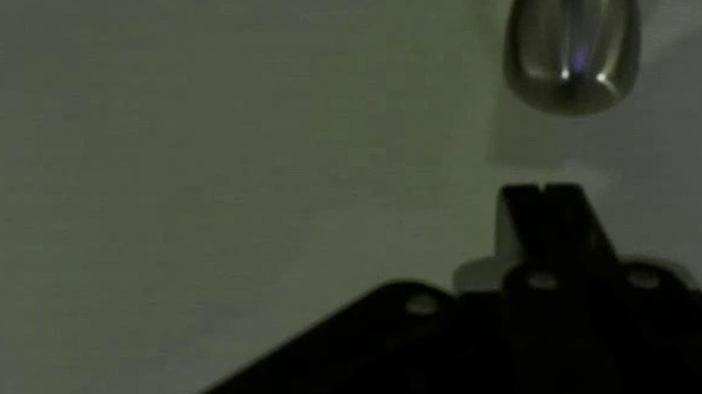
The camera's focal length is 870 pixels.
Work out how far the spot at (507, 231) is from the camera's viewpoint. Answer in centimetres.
15.4
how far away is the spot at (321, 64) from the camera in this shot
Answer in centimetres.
32.5
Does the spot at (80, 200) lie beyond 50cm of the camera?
No.
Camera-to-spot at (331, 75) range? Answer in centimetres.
32.3
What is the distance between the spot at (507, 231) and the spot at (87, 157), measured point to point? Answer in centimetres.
23.2
